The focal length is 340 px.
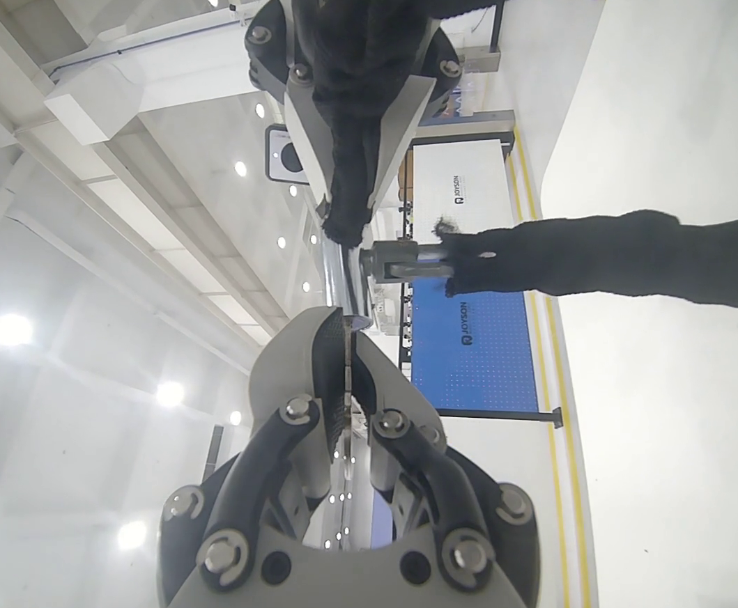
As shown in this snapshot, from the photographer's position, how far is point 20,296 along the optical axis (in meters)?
3.280

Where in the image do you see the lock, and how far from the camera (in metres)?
[341, 278], 0.130 metres

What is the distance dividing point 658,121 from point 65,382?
4983 mm

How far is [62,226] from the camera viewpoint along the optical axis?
3.917 meters

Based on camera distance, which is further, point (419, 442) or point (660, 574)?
point (660, 574)

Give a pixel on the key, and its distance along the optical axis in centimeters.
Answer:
(349, 375), 11.3 centimeters

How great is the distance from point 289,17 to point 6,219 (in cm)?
525.3

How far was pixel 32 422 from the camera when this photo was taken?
3.029 m

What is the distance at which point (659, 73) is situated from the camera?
349mm

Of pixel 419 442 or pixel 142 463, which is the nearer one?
pixel 419 442

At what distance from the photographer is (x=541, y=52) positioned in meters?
2.748

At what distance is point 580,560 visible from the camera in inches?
71.08

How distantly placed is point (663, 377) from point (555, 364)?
2.407 m

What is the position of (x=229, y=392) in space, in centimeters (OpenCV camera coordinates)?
(-237.1, 150.2, 541.3)

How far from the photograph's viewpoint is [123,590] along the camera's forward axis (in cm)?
325.6

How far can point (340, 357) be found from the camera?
115mm

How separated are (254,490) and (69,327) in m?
5.024

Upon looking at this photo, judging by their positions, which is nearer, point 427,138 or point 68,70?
point 427,138

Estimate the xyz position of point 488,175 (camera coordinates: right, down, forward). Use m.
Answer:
(1.182, -1.279, 3.462)
